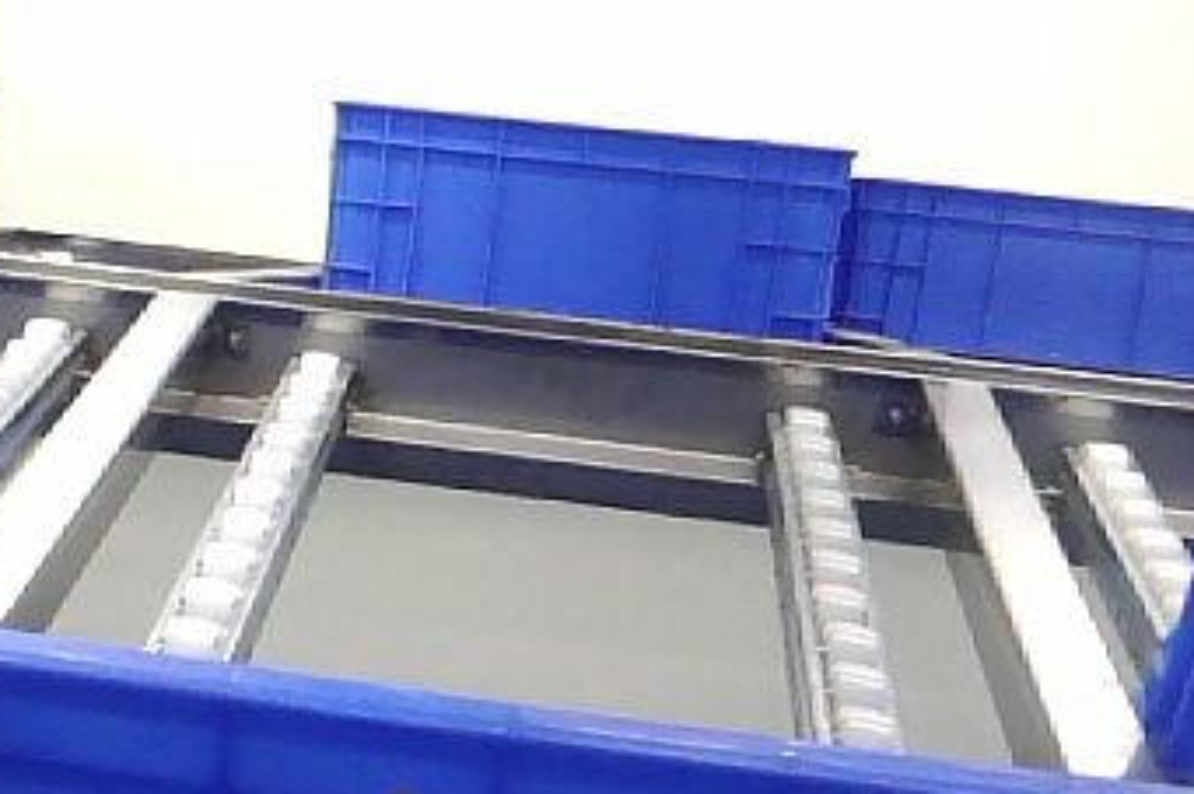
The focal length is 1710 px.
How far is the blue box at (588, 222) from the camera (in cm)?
126.2
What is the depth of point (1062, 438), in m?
0.949
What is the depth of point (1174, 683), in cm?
65.5
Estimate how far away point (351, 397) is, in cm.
101.1
